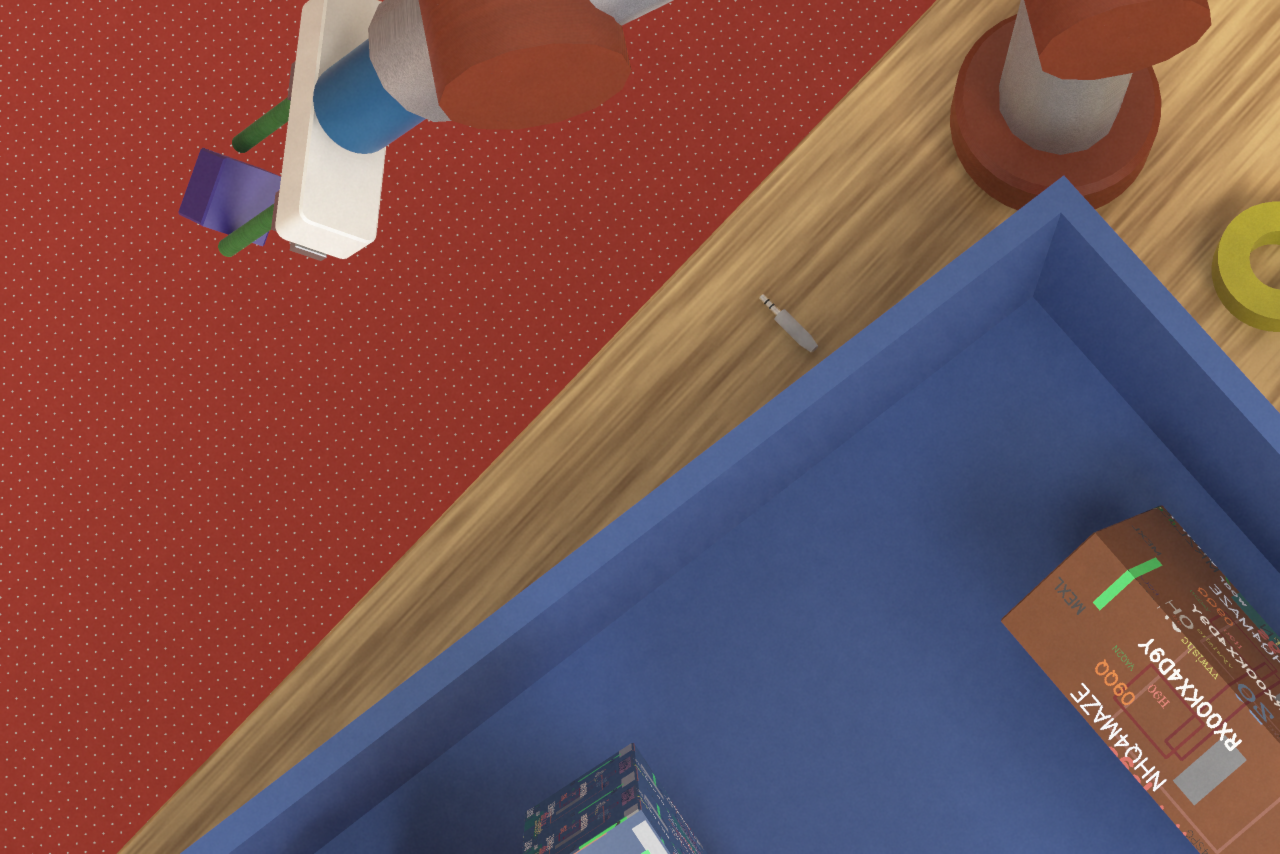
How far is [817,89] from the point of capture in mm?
2595

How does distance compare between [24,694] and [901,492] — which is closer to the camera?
[901,492]

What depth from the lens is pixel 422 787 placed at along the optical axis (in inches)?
58.13

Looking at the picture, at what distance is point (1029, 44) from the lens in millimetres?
1452

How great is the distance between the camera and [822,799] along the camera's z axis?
147.3 cm

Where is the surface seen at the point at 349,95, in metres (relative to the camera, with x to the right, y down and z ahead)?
(-0.128, -0.146, 1.333)

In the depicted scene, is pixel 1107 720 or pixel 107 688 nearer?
pixel 1107 720

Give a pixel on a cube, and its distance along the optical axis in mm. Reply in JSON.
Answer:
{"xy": [227, 193], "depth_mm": 1441}

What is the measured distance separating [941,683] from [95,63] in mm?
1352

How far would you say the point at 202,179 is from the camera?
1.452 m

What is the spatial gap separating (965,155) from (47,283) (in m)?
1.194

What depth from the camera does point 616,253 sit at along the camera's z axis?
255.1cm

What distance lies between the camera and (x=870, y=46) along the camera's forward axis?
8.552ft

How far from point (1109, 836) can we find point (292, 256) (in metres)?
1.253

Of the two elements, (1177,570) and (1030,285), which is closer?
(1177,570)

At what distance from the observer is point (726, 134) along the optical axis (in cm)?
258.3

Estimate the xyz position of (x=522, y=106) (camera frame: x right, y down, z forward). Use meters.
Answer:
(-0.049, -0.135, 1.268)

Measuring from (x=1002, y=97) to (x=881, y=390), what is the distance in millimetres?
170
